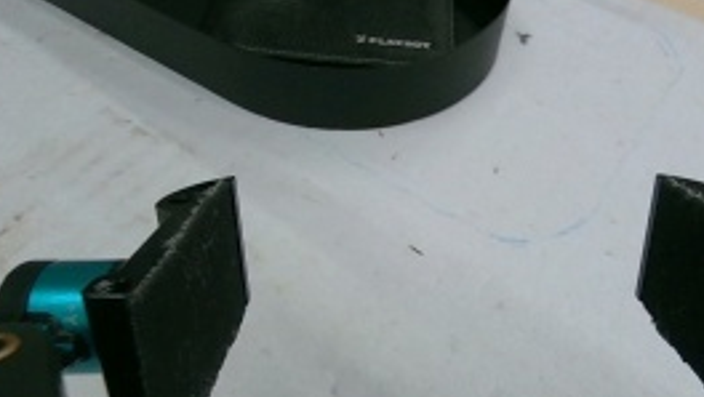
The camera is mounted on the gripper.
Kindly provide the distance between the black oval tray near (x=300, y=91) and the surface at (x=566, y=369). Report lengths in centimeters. ~14.0 cm
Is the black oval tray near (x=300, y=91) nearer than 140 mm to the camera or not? no
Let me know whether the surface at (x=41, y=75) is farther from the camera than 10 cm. yes
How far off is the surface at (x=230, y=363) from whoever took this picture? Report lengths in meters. ~0.170 m
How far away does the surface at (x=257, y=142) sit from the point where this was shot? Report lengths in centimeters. ~23.5 cm
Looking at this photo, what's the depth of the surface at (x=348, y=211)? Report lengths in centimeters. ~21.1 cm
